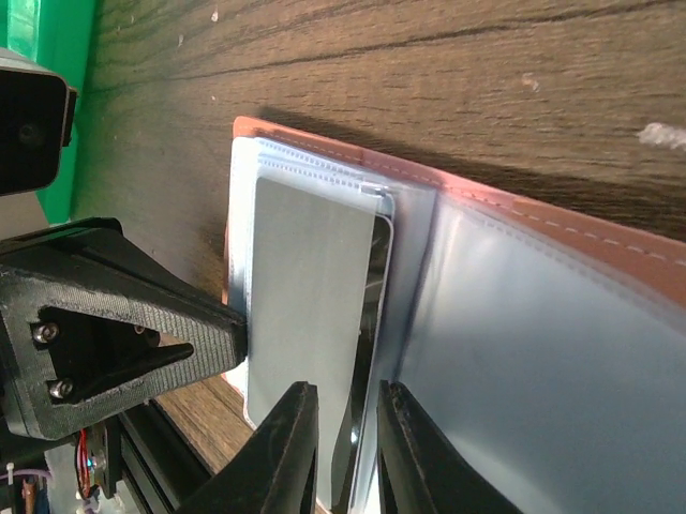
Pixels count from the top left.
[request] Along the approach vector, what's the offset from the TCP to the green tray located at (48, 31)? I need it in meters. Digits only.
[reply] 0.210
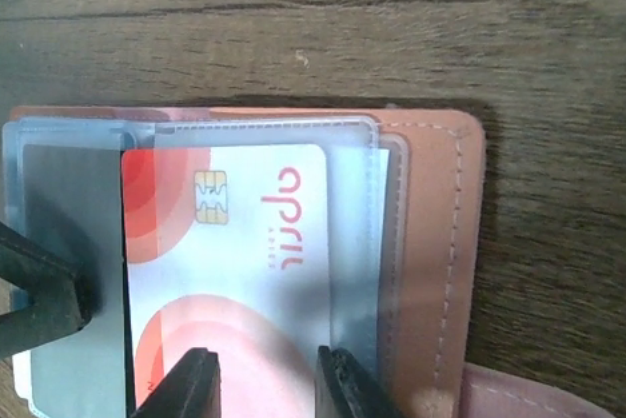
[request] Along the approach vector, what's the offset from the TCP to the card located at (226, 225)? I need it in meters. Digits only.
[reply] 0.021
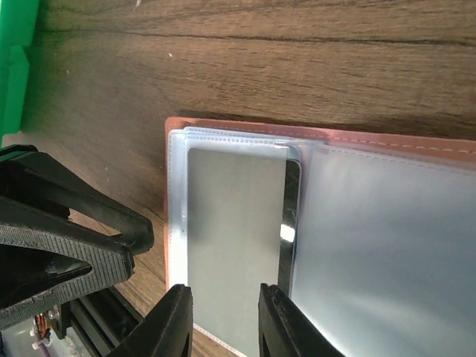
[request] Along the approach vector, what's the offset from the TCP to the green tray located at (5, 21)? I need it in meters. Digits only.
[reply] 0.203
